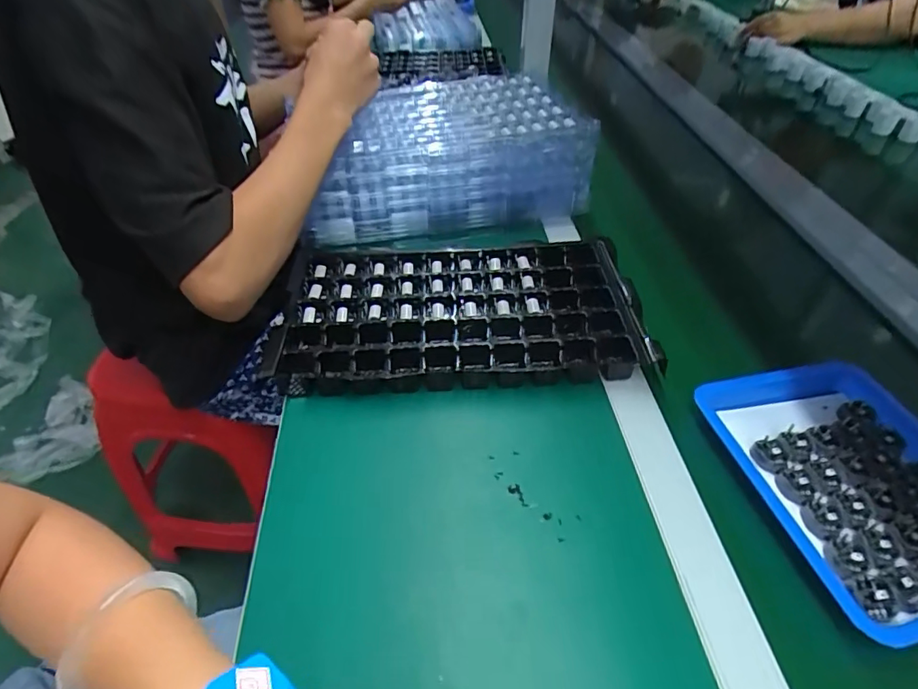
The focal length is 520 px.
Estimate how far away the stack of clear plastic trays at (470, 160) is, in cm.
71.6
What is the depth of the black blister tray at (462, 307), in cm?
54.9
